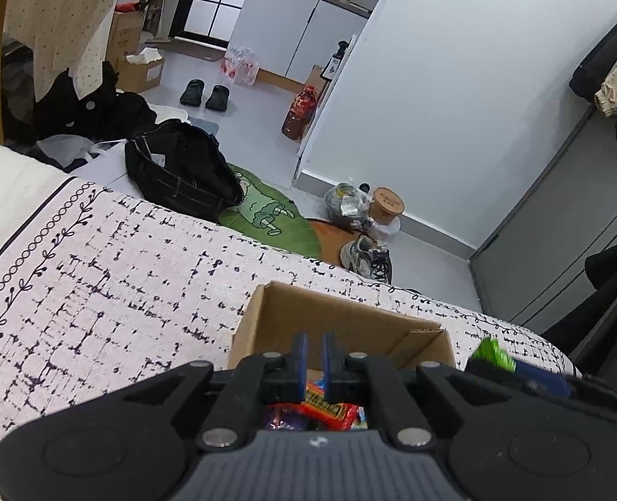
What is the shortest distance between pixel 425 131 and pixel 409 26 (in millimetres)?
399

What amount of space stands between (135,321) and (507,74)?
1.280 meters

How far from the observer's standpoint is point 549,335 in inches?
23.46

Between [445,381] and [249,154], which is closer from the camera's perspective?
[445,381]

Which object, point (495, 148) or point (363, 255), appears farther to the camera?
point (495, 148)

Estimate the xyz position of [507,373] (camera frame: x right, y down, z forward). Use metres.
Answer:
(0.106, 0.065, 0.145)

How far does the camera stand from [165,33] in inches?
85.82

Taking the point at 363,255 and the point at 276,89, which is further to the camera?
the point at 276,89

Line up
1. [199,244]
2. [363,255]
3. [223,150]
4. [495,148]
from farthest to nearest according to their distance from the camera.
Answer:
[223,150] > [495,148] > [363,255] > [199,244]

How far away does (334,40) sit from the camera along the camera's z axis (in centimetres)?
186.5

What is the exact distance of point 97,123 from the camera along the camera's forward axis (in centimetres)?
95.7

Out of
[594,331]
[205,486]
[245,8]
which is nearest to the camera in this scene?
[205,486]

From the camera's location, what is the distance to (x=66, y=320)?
22.5 cm

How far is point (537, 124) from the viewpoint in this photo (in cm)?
99.6

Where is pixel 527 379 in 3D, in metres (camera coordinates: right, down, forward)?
(0.112, 0.065, 0.134)

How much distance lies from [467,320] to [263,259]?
274mm

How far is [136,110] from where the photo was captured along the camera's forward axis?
3.433 ft

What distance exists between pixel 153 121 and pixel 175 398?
1325mm

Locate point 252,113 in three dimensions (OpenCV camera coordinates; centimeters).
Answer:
(-30.1, -72.6, 164.7)

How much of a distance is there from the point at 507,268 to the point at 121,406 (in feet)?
4.681

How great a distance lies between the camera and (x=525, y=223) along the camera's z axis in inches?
46.00

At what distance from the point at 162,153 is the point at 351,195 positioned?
0.661 metres

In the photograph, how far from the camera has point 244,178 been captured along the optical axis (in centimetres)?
123.0
